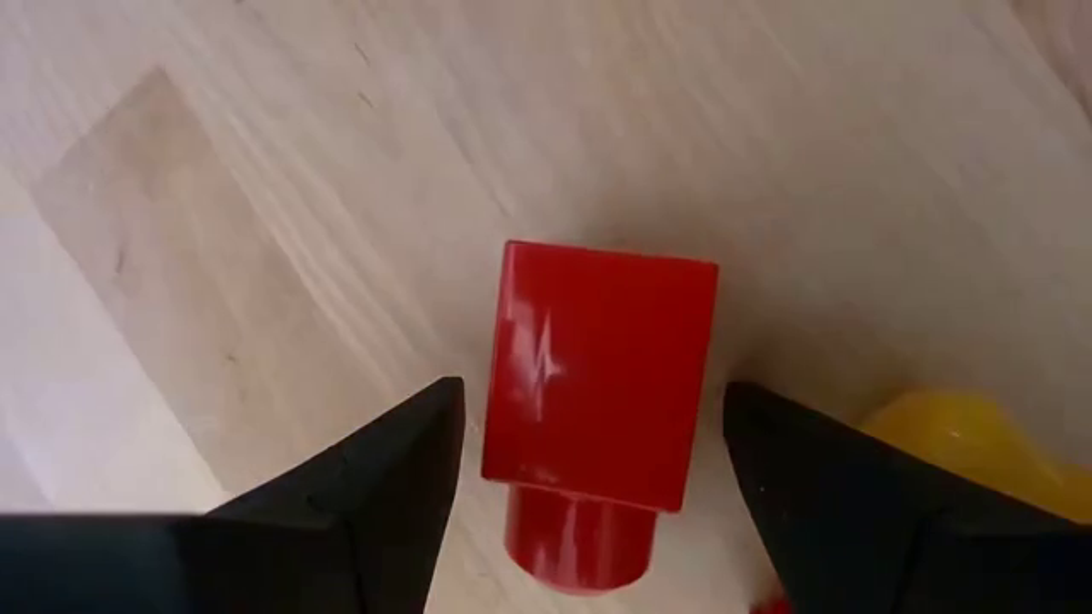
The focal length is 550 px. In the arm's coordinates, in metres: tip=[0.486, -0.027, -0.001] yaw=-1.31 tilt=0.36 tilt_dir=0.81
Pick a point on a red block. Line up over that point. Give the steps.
Red block: at (596, 369)
Going straight down, the gripper lands at: (601, 408)
Gap right in the image: about 0.003 m
Gap up in the image: about 0.012 m
Image right, in the arm's axes = (cos(yaw), sin(yaw)) = (cos(-1.31), sin(-1.31)) = (0.258, -0.966)
Image up, in the arm's axes = (-sin(yaw), cos(yaw)) = (0.966, 0.258)
Move = gap right * image right + gap up * image up = 0.003 * (0.258, -0.966) + 0.012 * (0.966, 0.258) = (0.012, 0.000) m
Target = tip + move = (0.486, -0.027) + (0.012, 0.000) = (0.498, -0.027) m
Length of the move = sqrt(0.012^2 + 0.000^2) = 0.012 m
Lined up to begin with (within 0.02 m)? 0.012 < 0.02, so yes
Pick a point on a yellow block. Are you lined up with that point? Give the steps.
Yellow block: at (939, 446)
Going straight down, the gripper lands at: (601, 408)
Gap right in the image: about 0.054 m
Gap up in the image: about -0.001 m
Image right, in the arm's axes = (cos(yaw), sin(yaw)) = (cos(-1.31), sin(-1.31)) = (0.258, -0.966)
Image up, in the arm's axes = (-sin(yaw), cos(yaw)) = (0.966, 0.258)
Move = gap right * image right + gap up * image up = 0.054 * (0.258, -0.966) + (-0.001) * (0.966, 0.258) = (0.013, -0.052) m
Target = tip + move = (0.486, -0.027) + (0.013, -0.052) = (0.499, -0.079) m
Length of the move = sqrt(0.013^2 + (-0.052)^2) = 0.054 m
Lined up (within 0.02 m)? 0.054 >= 0.02, so no
